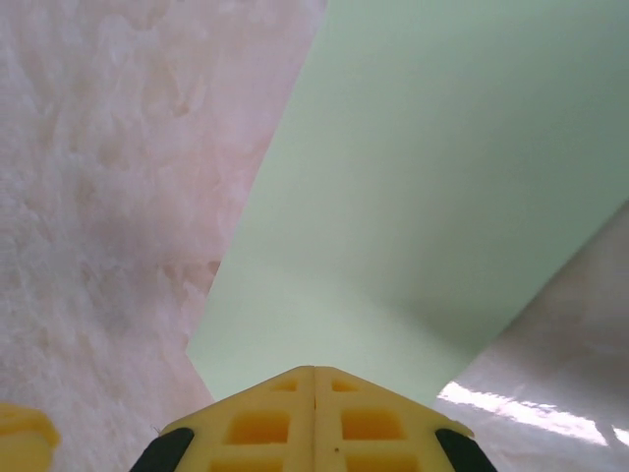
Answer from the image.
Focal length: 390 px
Say the depth of the point at (337,299). Roughly is fine. -> 13 cm
what is distance of the point at (485,171) to the camera
Roughly is fine. -> 10 cm
Depth reading at the point at (122,96)? Roughly is fine. -> 19 cm
